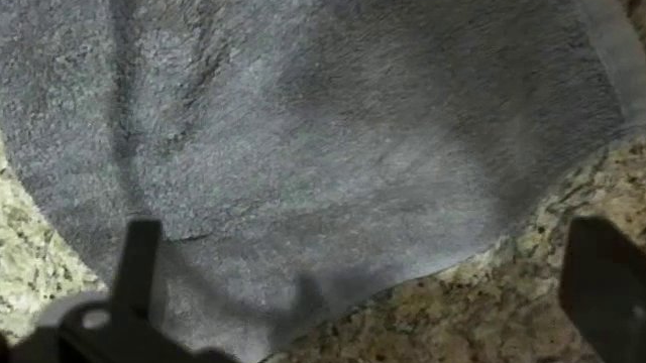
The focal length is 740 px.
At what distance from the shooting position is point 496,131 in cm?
40.9

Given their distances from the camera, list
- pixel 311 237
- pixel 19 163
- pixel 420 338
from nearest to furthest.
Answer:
pixel 19 163
pixel 311 237
pixel 420 338

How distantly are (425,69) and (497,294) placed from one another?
0.484 ft

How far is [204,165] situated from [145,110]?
0.045m

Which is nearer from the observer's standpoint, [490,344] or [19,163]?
[19,163]

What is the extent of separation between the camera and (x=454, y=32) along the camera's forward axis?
384 millimetres

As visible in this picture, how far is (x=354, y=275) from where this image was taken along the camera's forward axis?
443 mm

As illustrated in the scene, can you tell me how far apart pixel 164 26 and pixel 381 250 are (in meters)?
0.177

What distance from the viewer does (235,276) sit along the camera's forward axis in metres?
0.440

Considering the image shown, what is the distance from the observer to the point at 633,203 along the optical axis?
1.414 ft

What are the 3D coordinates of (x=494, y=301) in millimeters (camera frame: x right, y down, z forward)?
(100, 71, 455)

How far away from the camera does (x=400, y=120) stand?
40.4 cm

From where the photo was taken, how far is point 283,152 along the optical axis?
0.408m

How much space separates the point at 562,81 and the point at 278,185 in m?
0.157

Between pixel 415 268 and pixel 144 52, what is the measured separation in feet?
0.651

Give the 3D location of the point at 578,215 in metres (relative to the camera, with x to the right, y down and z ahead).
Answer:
(0.140, 0.019, 0.433)

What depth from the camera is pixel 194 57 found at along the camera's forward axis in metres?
0.382

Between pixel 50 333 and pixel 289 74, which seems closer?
pixel 50 333

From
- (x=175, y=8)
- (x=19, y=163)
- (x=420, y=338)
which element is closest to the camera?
(x=175, y=8)

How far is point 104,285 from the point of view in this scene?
44.1 cm

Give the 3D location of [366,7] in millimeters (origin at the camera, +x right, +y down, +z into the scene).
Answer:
(21, -87, 374)

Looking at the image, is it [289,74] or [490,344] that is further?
[490,344]

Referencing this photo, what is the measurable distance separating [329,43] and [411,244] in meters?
0.129
